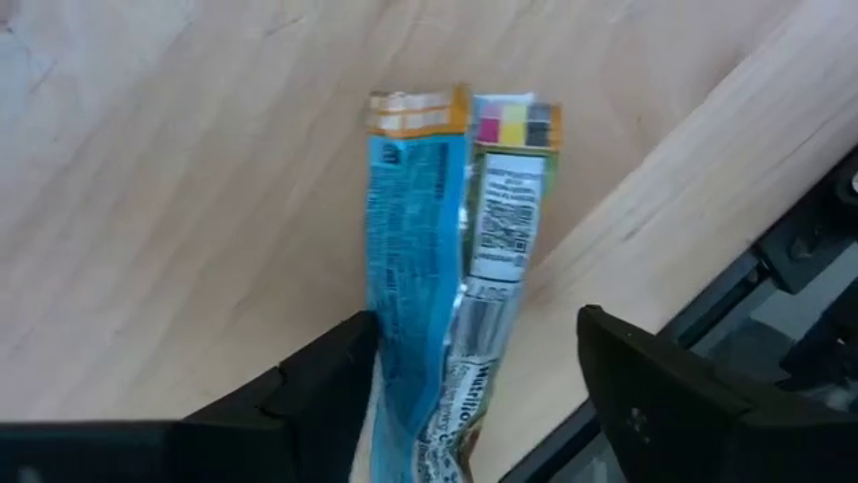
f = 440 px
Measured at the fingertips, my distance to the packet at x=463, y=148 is 4.5 centimeters.
